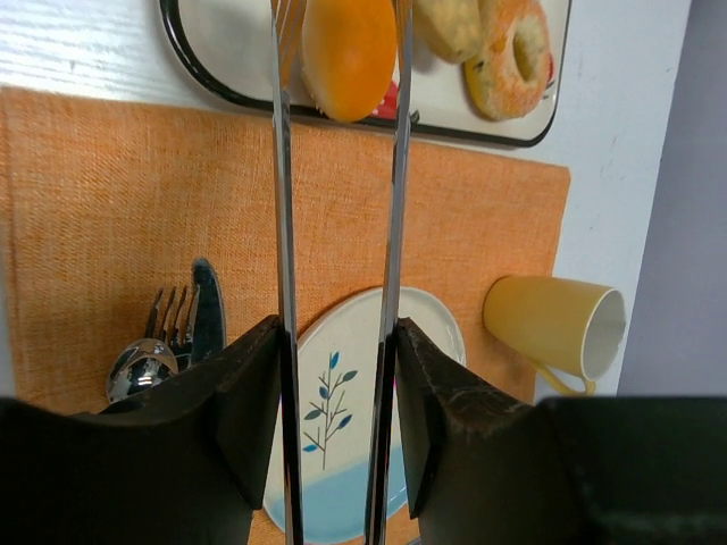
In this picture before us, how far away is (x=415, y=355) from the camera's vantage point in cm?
11.0

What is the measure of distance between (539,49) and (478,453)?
0.380 meters

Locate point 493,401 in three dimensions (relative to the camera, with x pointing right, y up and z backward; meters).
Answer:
(0.024, -0.022, -0.078)

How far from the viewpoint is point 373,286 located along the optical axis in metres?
0.331

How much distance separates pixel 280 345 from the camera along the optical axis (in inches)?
5.48

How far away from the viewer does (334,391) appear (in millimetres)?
321

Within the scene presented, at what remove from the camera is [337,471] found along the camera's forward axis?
340 millimetres

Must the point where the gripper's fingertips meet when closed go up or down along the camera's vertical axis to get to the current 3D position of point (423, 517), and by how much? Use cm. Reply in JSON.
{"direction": "down", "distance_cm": 3.7}

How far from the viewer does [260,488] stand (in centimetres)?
12.7

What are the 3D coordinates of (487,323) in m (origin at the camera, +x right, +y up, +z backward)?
(0.127, -0.044, -0.425)

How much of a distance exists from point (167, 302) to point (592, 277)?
0.531m

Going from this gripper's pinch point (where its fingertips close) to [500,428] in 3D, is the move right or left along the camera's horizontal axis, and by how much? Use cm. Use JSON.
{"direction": "right", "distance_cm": 2.1}

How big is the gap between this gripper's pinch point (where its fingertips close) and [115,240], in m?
0.131

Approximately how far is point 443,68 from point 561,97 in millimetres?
178

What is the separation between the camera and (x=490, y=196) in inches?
15.27

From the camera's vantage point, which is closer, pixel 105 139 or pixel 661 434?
pixel 661 434

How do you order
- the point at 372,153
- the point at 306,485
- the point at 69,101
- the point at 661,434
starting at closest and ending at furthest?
1. the point at 661,434
2. the point at 69,101
3. the point at 372,153
4. the point at 306,485

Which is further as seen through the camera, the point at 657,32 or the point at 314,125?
the point at 657,32

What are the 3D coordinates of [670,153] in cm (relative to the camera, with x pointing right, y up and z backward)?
(49.6, 19.3, -69.3)

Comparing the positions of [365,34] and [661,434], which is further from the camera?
[365,34]

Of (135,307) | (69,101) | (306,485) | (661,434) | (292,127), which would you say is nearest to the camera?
(661,434)

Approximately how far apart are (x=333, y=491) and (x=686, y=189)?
2.288ft

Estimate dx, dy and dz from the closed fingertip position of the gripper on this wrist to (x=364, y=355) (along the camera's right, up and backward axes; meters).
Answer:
(0.012, -0.042, -0.182)

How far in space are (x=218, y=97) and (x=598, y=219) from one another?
0.490 meters

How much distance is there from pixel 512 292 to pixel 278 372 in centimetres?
31.3

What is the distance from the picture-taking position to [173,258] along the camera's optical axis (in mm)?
235

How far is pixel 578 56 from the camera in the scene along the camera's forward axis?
44.8 cm
